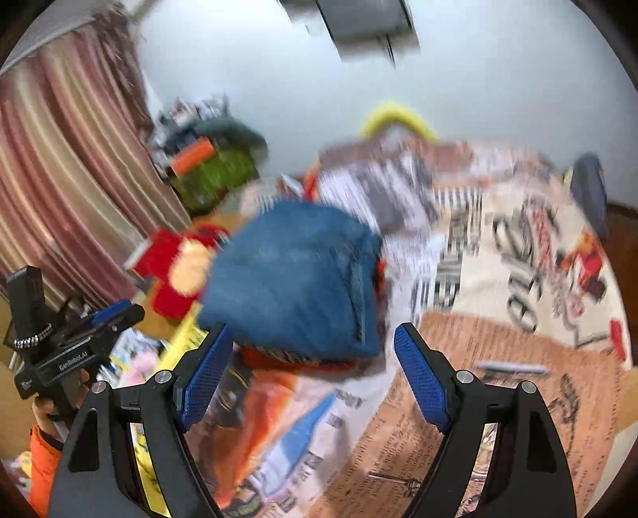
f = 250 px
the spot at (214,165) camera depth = 129.8 cm
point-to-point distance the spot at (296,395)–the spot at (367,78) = 128.5 cm
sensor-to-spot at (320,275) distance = 26.9 cm
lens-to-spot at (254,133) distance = 135.8 cm
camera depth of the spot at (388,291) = 36.2 cm
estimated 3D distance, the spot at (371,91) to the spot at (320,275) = 115.3 cm
